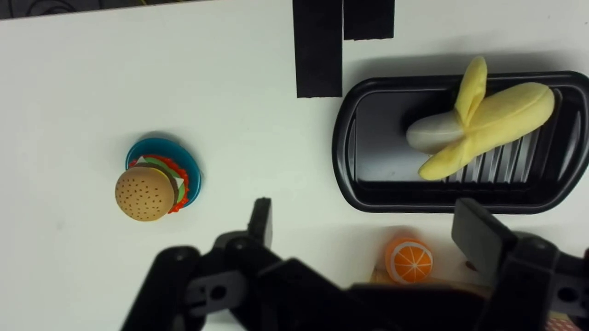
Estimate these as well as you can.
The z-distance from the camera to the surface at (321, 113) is 38.3 cm.
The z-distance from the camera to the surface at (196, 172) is 41.9 cm.
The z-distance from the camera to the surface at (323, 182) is 41.6 cm.
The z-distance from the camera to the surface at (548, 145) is 36.6 cm.
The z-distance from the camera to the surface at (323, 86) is 37.1 cm.
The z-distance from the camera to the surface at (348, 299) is 8.1 cm.
